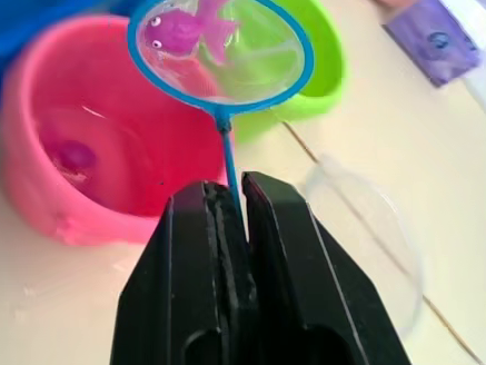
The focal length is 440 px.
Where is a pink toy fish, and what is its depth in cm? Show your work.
Location: (172, 32)
Edge pixels: (184, 11), (223, 61)
Size in the image = √((223 − 184)² + (61 − 11)²) = 63 px
Physical size ≈ 2.7 cm
Distance = focal length × physical size ÷ size in the image = 440 × 2.7 ÷ 63 = 18.9 cm
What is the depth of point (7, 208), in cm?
23.8
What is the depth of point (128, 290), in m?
0.063
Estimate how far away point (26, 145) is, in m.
0.180
